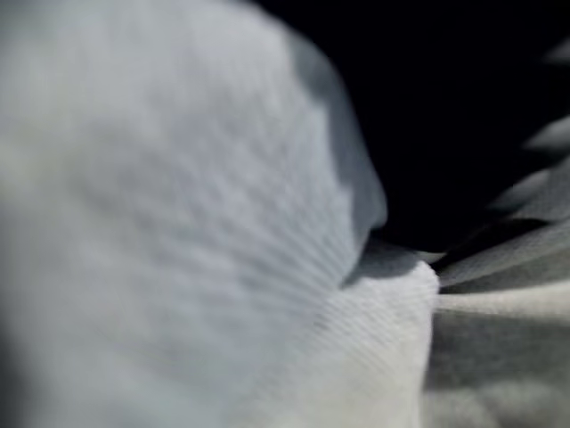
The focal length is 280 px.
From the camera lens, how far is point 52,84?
4.8cm

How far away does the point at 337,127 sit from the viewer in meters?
0.062

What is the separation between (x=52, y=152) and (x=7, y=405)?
4.1 centimetres

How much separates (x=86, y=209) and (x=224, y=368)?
0.126 feet

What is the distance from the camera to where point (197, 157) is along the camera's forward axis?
0.050 meters

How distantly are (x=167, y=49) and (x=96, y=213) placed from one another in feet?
0.110

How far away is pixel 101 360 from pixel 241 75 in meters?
0.056

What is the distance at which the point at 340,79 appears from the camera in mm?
69

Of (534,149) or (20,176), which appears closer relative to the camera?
(20,176)

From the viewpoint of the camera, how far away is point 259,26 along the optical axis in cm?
5.7

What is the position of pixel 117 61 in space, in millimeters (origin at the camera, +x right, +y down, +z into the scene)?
(-32, -31, 51)

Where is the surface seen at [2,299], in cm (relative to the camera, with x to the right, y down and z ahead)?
(-4.5, 1.1, 4.3)

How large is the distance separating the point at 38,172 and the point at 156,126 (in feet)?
0.070

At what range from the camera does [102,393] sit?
0.042m

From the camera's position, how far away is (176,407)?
0.156 ft

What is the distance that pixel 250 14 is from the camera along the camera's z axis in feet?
0.185

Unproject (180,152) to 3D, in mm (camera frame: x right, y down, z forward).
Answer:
(-21, -15, 52)

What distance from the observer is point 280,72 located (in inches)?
2.14

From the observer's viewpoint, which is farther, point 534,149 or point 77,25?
point 534,149

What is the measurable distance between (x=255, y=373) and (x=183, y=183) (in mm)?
40
